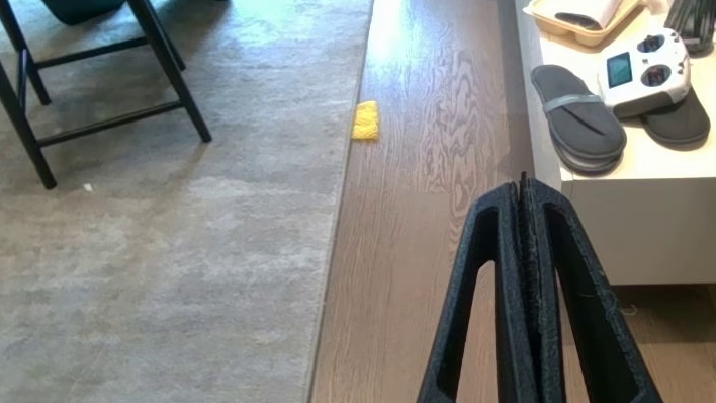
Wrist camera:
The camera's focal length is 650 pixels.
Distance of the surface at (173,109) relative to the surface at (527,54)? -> about 0.91 m
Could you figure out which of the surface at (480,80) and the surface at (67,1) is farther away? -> the surface at (67,1)
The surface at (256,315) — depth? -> about 1.41 m
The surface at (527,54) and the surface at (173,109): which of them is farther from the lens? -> the surface at (173,109)
